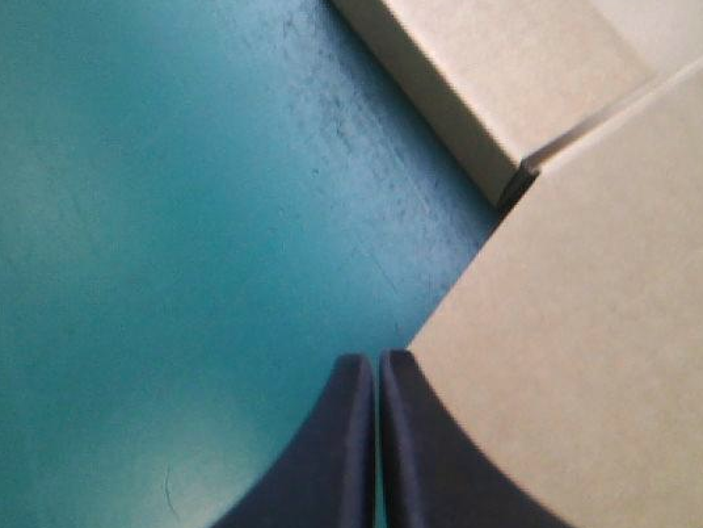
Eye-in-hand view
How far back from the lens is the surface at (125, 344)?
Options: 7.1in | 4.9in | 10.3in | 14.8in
14.8in
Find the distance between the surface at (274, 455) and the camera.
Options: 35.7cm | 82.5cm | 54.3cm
35.7cm
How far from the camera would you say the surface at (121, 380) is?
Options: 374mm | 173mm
374mm
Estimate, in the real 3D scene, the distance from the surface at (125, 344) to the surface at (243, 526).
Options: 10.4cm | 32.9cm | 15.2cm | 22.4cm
32.9cm
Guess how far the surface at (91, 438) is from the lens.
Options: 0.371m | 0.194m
0.371m
